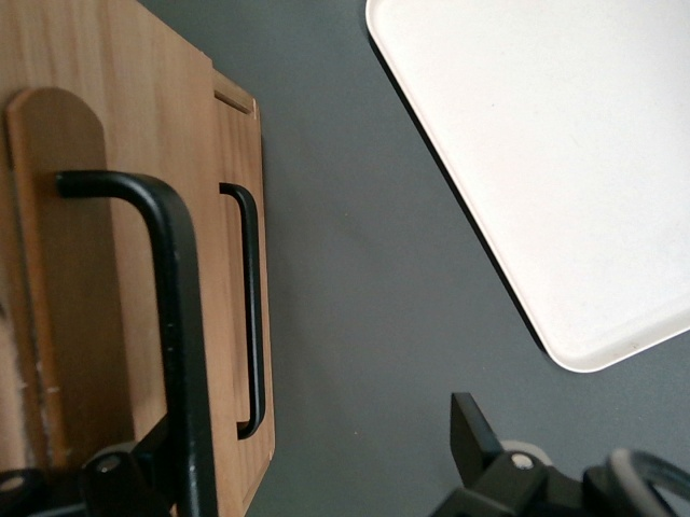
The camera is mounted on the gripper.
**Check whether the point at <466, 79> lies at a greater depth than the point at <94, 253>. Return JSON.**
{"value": true}

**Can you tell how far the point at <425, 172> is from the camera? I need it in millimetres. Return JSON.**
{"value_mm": 366}

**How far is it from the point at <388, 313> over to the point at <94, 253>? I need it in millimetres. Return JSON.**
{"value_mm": 288}

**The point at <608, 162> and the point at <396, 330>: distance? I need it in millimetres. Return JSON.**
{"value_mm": 234}

